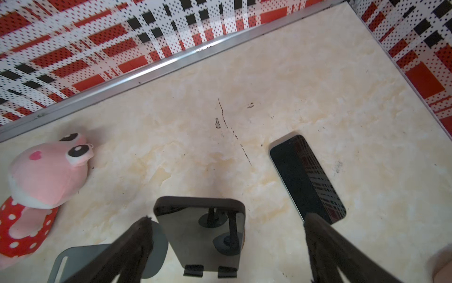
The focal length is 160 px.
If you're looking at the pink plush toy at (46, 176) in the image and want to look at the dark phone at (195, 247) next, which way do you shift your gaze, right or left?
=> Right
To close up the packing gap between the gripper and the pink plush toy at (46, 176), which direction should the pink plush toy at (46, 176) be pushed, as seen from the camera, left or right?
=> Right
